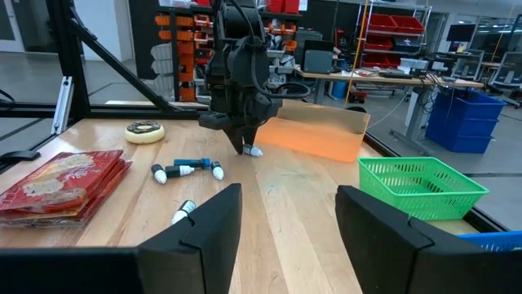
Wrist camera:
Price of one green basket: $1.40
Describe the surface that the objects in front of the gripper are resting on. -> They are resting on a light-coloured wooden tabletop.
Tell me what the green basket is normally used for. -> It is normally used for holding or carrying small items.
Which way, and how far, should the hand shift sideways to be centered on the white cap @ column 254, row 151? (in inches) -> Approximately 1.0 in left.
Report the distance the white cap @ column 254, row 151 lies ahead of the fingertips along the gripper's heading. (in inches) -> 16.7 in or so.
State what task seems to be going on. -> Robot arms picking up small objects
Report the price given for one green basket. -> The price given for one green basket is $1.40.
